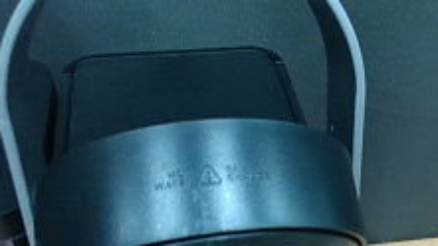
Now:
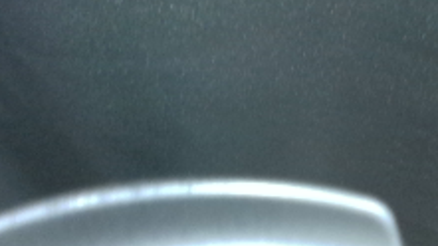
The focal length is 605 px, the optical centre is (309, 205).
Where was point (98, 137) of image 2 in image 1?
[88, 22]
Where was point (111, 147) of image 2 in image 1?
[99, 31]
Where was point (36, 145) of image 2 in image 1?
[41, 33]
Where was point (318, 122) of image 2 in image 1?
[255, 8]
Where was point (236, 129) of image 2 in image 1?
[193, 15]
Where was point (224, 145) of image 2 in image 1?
[185, 29]
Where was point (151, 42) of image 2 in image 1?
out of view
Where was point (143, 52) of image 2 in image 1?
out of view
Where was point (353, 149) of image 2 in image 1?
[285, 33]
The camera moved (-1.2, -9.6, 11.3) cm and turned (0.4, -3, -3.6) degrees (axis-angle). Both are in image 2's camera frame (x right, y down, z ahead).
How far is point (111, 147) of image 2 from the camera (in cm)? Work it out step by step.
Match in image 1: (99, 31)
Lens distortion: small
Without the rotation = (99, 31) rotated by (-0.4, 3, 3.6) degrees = (145, 27)
Disparity in y = 27 - 147 = -120 px
Pixels from centre = 27 - 205 = -178 px
Depth = (focal length × move down - pixels from centre × move ahead) / disparity = (605 × (-9.6) - (-178) × 11.3) / (-120) = (-5808 - (-2011.4)) / (-120) = -3796.6 / (-120) = 31.6 cm
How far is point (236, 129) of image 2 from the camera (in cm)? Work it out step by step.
Match in image 1: (193, 15)
Lens distortion: small
Without the rotation = (193, 15) rotated by (-0.4, 3, 3.6) degrees = (238, 15)
Disparity in y = 15 - 129 = -114 px
Pixels from centre = 15 - 205 = -190 px
Depth = (focal length × move down - pixels from centre × move ahead) / disparity = (605 × (-9.6) - (-190) × 11.3) / (-114) = (-5808 - (-2147)) / (-114) = -3661 / (-114) = 32.1 cm
